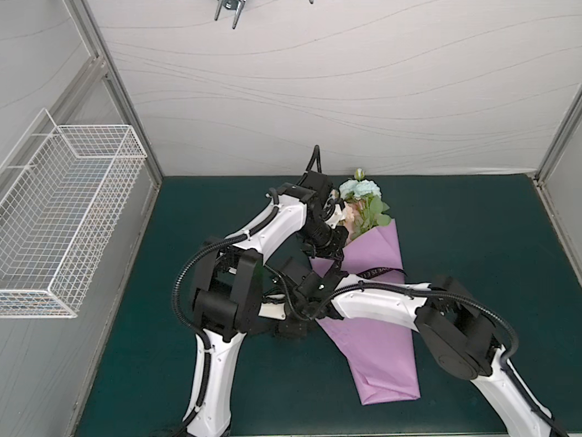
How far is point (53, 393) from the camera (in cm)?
80.0
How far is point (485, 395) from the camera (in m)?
0.61
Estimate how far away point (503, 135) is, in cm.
117.2
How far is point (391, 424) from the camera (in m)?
0.81
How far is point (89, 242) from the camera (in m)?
0.64
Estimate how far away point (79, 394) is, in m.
0.88
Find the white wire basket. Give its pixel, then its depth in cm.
(53, 234), 70.6 cm
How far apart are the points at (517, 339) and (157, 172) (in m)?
1.09
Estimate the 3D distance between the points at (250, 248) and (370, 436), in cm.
48.1
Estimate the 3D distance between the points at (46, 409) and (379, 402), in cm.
64.8
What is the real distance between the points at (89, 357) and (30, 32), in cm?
68.9
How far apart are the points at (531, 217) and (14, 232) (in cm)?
120.6
